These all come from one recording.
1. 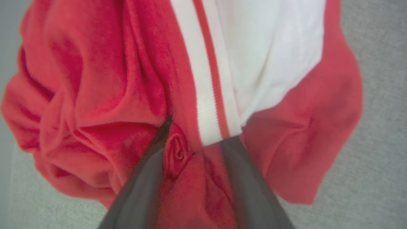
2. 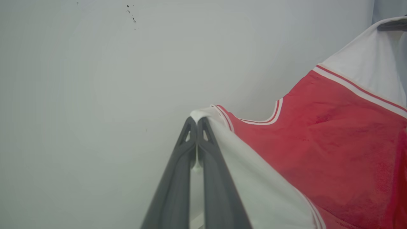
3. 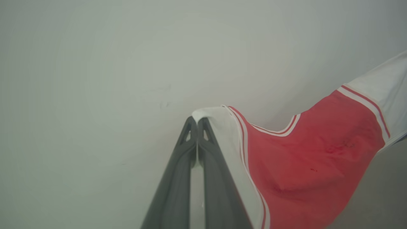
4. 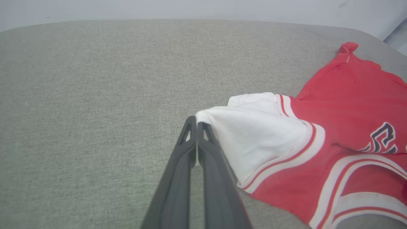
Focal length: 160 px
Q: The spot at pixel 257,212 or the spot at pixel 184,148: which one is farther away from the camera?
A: spot at pixel 257,212
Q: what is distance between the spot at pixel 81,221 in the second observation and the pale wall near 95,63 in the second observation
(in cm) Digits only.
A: 45.2
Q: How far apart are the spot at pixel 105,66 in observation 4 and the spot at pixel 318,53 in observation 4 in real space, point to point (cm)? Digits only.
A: 39.5
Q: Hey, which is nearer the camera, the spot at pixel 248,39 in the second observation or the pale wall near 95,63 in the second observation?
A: pale wall near 95,63 in the second observation
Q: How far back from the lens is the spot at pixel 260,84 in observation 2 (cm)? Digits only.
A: 50.3
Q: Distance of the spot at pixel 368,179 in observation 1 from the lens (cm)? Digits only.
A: 9.1
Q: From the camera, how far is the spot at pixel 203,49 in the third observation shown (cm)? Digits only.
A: 26.8
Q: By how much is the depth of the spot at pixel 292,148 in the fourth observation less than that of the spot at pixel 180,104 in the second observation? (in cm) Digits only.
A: 31.3
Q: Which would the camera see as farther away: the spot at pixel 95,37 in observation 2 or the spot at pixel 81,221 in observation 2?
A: spot at pixel 81,221 in observation 2
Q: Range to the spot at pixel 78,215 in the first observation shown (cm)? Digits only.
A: 10.8
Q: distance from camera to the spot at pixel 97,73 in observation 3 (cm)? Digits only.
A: 24.2
